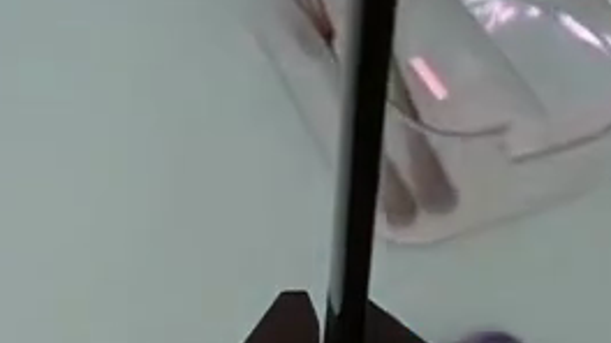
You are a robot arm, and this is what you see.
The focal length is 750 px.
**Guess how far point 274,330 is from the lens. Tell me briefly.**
0.088 m.

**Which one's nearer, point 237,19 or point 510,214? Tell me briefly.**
point 510,214

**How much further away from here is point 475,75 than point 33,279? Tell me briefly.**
Estimated 0.123 m.

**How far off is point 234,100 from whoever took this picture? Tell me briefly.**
Its depth is about 0.461 m.

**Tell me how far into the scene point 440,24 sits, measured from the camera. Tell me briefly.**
0.522 m.

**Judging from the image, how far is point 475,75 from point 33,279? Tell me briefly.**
About 0.300 m.

